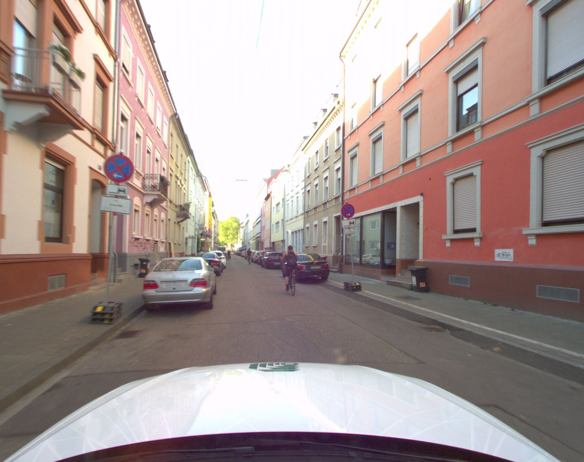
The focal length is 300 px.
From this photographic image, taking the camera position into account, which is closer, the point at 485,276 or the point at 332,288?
the point at 485,276

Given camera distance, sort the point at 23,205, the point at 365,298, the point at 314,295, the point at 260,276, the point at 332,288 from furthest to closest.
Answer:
1. the point at 260,276
2. the point at 332,288
3. the point at 314,295
4. the point at 365,298
5. the point at 23,205

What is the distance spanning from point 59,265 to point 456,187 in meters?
12.2

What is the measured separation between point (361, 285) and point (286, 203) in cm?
2613

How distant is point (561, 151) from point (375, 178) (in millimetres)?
8588

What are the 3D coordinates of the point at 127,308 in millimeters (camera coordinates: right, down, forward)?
(-4128, 1899, 7159)

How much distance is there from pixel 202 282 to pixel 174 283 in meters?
0.64

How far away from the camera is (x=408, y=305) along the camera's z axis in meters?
8.90

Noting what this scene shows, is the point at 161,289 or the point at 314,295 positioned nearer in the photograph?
the point at 161,289

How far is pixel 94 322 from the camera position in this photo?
222 inches

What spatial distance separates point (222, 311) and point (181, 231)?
2397 centimetres

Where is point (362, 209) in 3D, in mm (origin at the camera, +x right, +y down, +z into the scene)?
(3826, -1124, 17181)

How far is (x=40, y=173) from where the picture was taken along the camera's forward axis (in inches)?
275

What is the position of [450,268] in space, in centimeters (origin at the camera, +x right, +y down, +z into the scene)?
(518, 125, 1034)

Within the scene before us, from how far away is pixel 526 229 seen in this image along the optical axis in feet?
26.0

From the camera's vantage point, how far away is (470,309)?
26.7 feet

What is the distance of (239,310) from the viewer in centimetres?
769

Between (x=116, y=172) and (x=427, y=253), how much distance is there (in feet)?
34.5

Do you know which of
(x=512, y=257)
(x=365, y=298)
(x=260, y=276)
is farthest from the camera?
(x=260, y=276)

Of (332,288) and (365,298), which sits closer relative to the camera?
(365,298)

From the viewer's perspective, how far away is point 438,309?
8202 millimetres

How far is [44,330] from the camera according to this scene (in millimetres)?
5011

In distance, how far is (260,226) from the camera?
68218mm
